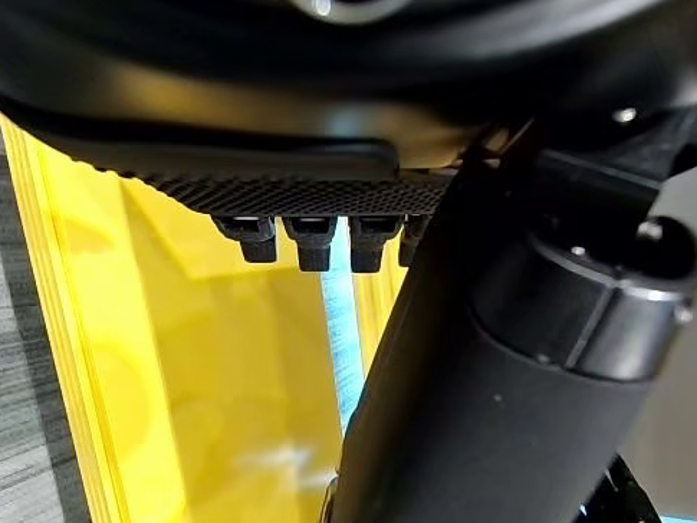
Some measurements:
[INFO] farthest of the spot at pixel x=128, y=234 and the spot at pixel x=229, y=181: the spot at pixel x=128, y=234
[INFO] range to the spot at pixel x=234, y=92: 2 in
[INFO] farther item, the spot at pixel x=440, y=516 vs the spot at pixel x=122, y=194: the spot at pixel x=122, y=194
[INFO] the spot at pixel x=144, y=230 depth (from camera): 18 in
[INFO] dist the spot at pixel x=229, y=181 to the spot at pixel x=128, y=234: 17 in
